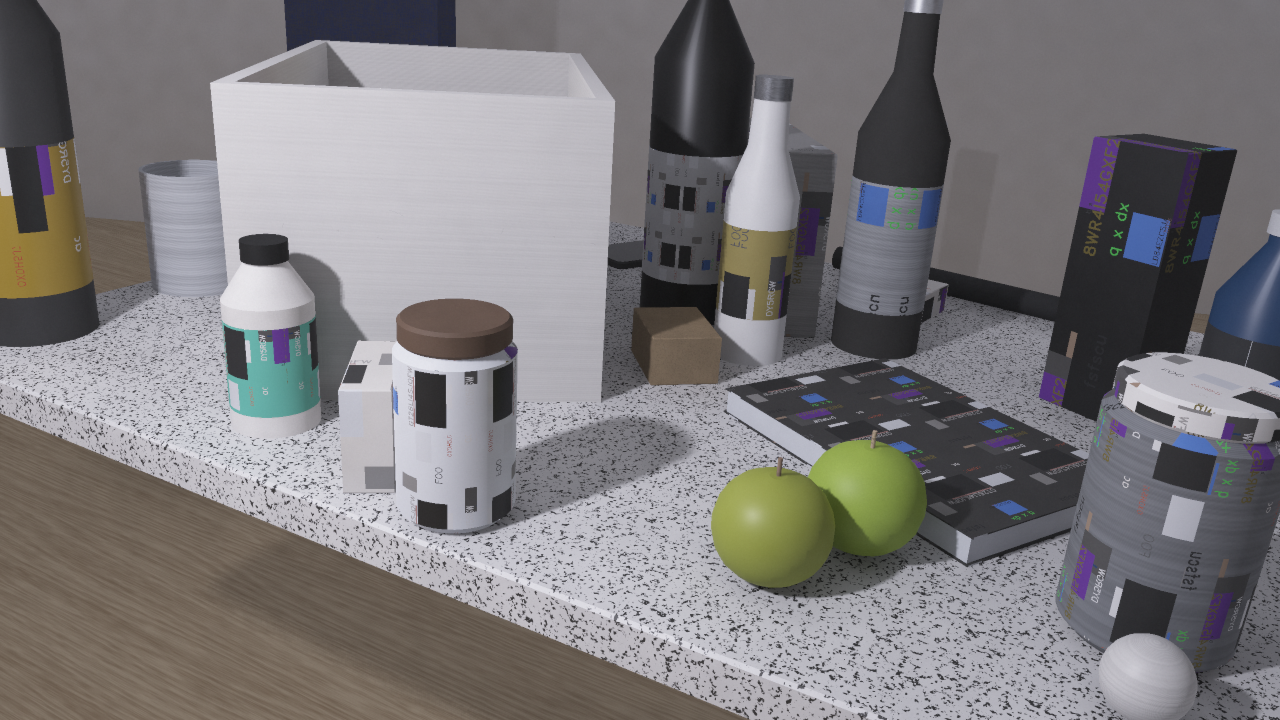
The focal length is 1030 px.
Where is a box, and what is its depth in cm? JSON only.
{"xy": [1133, 260], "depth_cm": 74.3}
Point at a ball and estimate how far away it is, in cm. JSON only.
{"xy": [1147, 678], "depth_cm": 44.4}
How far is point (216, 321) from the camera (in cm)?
88.3
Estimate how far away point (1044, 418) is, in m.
0.79
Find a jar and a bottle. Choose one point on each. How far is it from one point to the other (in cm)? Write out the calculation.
Jar: at (1175, 506), depth ≈ 46.6 cm
Bottle: at (270, 343), depth ≈ 65.7 cm
Offset across the image ≈ 48.5 cm
Depth offset = 65.7 − 46.6 = 19.1 cm
Straight-line distance = √(offset across the image² + depth offset²) = √(48.5² + 19.1²) = 52.1 cm
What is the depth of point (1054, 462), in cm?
67.1
